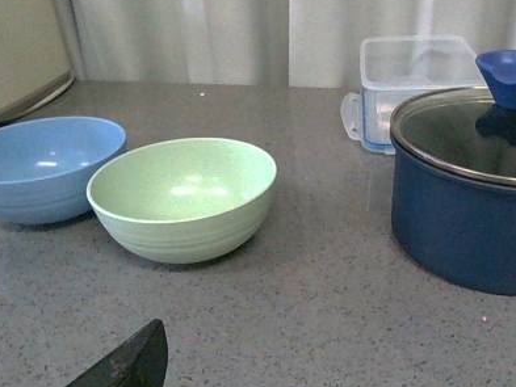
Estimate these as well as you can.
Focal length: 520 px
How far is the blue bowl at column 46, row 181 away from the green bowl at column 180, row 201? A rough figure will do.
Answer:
102 millimeters
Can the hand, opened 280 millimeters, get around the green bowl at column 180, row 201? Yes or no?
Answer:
yes
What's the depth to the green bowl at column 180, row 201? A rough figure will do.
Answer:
442 millimeters
